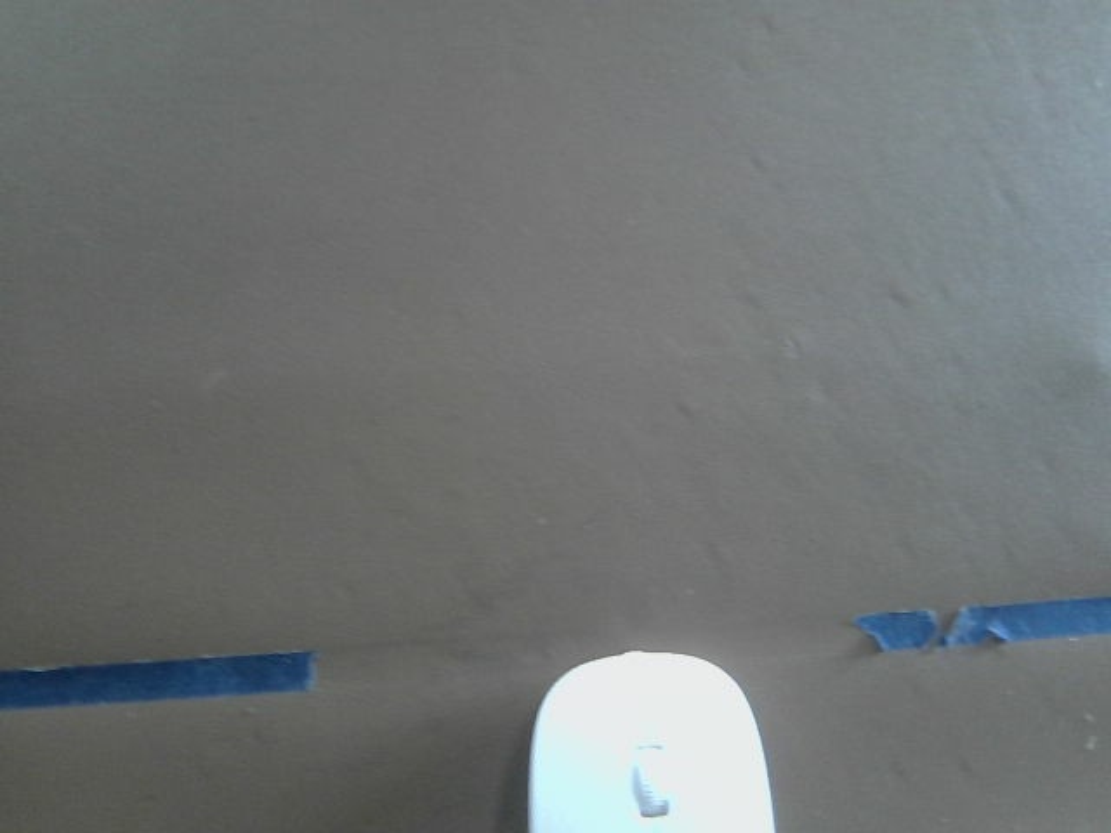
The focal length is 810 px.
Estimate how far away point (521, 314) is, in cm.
21.6
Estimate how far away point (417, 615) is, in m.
0.208
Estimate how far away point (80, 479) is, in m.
0.206
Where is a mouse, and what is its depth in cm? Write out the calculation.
Pixel: (646, 738)
Opposite edges: (532, 741), (761, 741)
Span in the image = 761 - 532 = 229 px
Actual span: about 5.6 cm
Distance = focal length * actual span / span in the image = 810 * 5.6 / 229 = 19.8 cm
